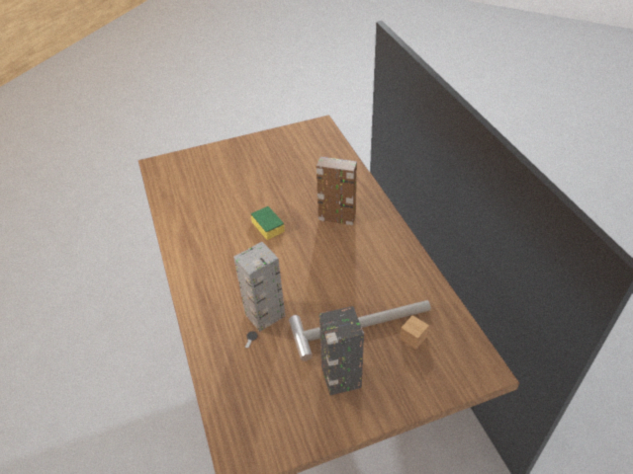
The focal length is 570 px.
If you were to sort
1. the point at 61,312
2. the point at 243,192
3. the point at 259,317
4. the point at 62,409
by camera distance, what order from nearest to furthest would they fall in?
the point at 259,317 → the point at 243,192 → the point at 62,409 → the point at 61,312

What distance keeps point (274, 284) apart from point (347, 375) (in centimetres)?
25.5

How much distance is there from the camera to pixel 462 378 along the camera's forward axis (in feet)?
4.037

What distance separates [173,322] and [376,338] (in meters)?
1.151

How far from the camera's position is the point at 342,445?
44.65 inches

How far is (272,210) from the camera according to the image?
1.577m

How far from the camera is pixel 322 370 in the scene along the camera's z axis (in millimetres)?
1247

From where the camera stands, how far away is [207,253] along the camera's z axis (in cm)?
151.9

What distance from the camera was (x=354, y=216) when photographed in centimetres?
158.2

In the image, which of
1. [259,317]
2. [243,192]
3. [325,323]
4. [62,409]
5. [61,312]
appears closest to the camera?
[325,323]

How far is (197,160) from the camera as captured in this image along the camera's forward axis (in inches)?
71.11

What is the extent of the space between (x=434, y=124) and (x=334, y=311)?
0.747 meters

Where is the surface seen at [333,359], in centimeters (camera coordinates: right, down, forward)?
(3.4, 24.1, 111.8)

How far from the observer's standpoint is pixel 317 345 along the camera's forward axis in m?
1.303

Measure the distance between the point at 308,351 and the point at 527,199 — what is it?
60.4 cm

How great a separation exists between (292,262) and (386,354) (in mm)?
360

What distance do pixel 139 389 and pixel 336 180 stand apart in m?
1.110

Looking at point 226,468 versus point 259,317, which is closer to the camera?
point 226,468

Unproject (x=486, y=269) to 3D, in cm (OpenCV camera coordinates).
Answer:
(46.6, 8.8, 156.8)

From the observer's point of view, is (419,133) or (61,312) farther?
(61,312)

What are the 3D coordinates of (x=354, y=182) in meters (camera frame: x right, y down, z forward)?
(0.099, -0.143, 1.482)

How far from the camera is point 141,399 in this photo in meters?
1.993
